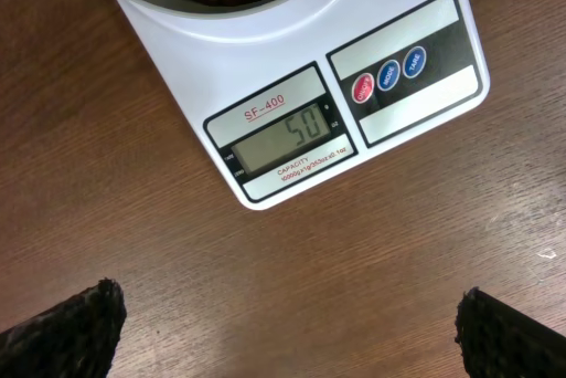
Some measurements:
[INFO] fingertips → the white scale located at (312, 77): 4.9 inches
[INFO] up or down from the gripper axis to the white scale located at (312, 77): up
